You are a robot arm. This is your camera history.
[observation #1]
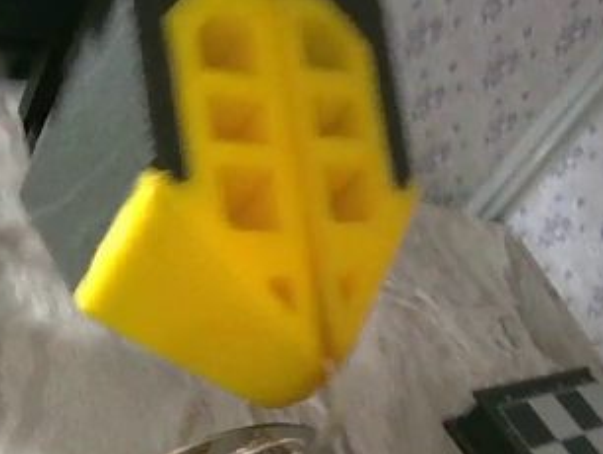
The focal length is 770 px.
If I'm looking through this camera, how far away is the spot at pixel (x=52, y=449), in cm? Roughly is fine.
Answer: 42 cm
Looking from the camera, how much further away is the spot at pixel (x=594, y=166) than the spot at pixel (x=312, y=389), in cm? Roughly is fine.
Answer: 82 cm
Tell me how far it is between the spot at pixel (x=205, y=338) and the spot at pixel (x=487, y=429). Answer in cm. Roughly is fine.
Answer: 52 cm
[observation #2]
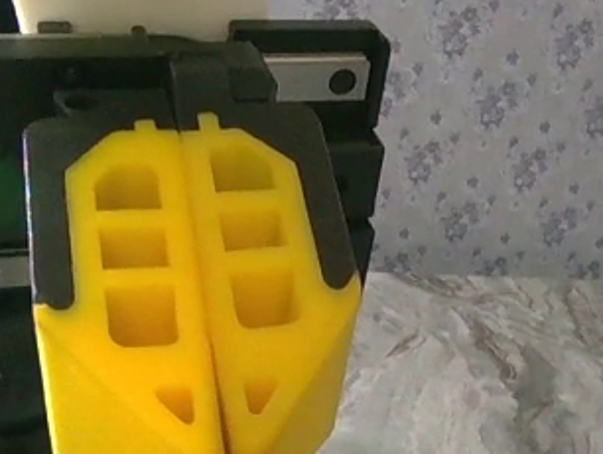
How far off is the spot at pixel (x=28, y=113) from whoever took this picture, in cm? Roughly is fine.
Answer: 15 cm
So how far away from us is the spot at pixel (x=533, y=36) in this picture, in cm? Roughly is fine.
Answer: 74 cm
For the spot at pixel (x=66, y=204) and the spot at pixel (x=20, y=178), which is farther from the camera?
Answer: the spot at pixel (x=20, y=178)
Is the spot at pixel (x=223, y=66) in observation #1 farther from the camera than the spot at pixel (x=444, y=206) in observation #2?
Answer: no
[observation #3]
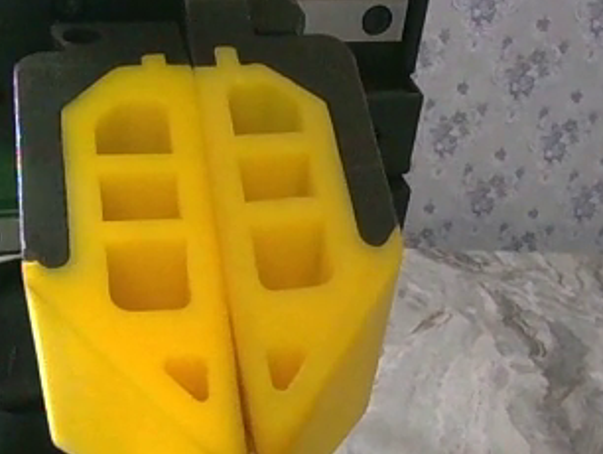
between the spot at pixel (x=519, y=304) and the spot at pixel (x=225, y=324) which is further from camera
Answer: the spot at pixel (x=519, y=304)
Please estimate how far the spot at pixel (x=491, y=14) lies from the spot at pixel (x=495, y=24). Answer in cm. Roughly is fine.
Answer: 1 cm
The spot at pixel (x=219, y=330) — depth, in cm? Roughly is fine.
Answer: 9 cm
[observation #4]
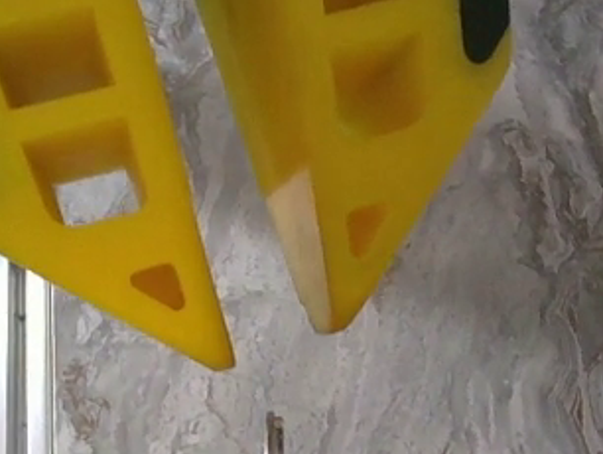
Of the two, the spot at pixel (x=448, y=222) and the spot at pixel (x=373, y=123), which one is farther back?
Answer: the spot at pixel (x=448, y=222)
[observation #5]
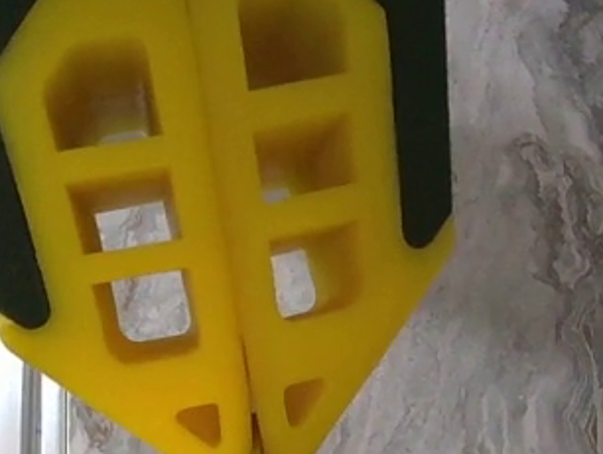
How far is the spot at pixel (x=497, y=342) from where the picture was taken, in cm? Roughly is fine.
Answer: 41 cm
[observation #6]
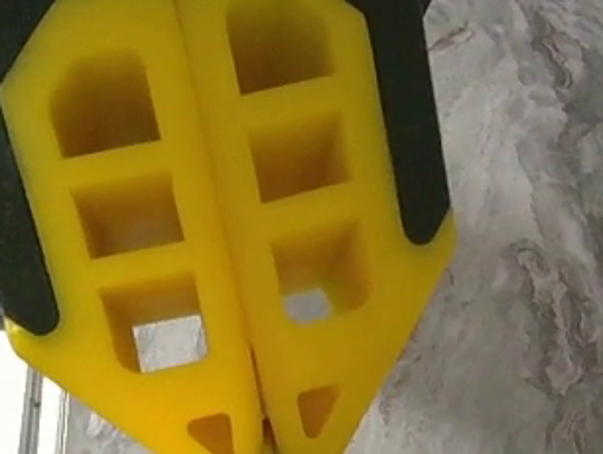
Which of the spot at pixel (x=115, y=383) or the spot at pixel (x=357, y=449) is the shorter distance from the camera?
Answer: the spot at pixel (x=115, y=383)
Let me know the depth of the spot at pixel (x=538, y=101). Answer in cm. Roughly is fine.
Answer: 57 cm
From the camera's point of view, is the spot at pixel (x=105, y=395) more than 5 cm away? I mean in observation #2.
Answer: yes
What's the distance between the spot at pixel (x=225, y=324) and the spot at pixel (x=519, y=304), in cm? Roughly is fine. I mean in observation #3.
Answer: 63 cm
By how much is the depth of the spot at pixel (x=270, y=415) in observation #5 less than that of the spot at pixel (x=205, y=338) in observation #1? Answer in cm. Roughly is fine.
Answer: 3 cm
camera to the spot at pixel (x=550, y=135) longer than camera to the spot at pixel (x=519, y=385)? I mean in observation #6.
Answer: yes
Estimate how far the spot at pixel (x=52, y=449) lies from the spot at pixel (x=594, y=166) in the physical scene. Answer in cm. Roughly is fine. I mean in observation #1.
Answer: 73 cm
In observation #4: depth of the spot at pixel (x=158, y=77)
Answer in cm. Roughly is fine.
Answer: 8 cm
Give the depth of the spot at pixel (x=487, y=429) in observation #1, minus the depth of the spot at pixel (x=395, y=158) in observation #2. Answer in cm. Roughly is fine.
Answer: -18 cm
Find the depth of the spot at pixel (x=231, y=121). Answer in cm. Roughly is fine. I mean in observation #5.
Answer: 8 cm
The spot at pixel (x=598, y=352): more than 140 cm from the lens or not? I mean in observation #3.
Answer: no
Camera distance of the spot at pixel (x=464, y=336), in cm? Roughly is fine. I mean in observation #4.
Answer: 40 cm
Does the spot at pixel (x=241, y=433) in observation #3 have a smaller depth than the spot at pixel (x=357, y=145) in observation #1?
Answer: yes
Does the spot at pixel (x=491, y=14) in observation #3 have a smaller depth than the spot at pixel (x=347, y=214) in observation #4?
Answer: no
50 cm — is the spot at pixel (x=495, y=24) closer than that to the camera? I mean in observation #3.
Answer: no
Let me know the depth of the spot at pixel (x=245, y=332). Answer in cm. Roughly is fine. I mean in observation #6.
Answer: 8 cm
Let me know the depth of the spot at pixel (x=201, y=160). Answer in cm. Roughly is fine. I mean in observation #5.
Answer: 8 cm
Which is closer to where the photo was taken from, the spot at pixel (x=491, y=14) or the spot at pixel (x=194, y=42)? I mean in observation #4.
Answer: the spot at pixel (x=491, y=14)
